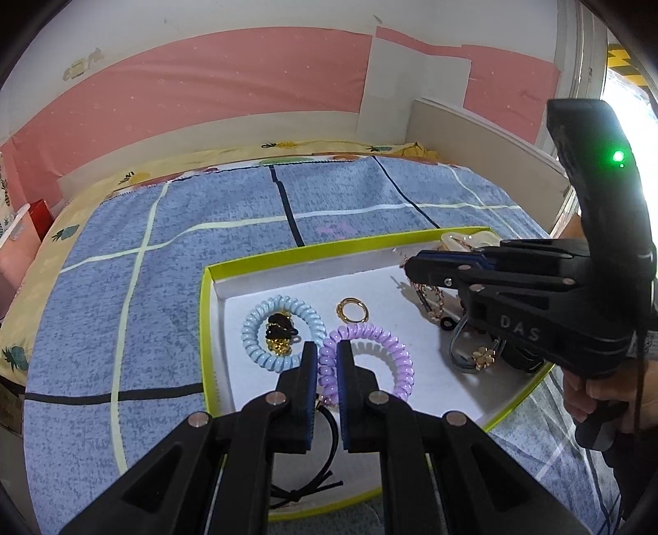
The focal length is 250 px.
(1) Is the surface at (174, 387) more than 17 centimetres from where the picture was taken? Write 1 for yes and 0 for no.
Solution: 0
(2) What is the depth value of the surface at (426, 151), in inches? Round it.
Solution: approx. 41 inches
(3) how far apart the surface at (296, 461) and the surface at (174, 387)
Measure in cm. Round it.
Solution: approx. 8 centimetres
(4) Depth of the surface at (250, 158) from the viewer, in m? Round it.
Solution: approx. 1.01 metres
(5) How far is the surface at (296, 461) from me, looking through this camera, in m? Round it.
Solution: approx. 0.11 metres
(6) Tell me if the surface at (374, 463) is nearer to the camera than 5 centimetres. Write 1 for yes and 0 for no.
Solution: 0
